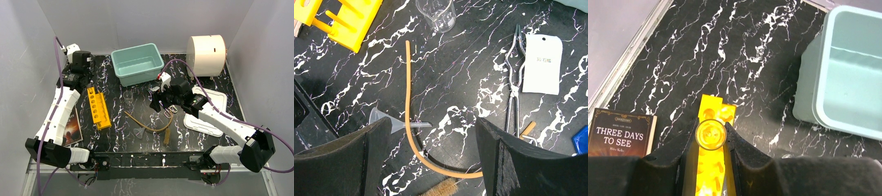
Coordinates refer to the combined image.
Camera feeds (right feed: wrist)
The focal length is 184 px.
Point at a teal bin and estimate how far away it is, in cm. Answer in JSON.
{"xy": [819, 84], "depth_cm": 28.9}
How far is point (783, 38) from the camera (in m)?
0.46
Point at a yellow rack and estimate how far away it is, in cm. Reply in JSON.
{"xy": [711, 186], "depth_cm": 38.7}
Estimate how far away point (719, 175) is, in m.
0.39
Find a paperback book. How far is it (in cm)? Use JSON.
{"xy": [620, 135], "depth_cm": 40.6}
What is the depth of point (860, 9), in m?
0.31
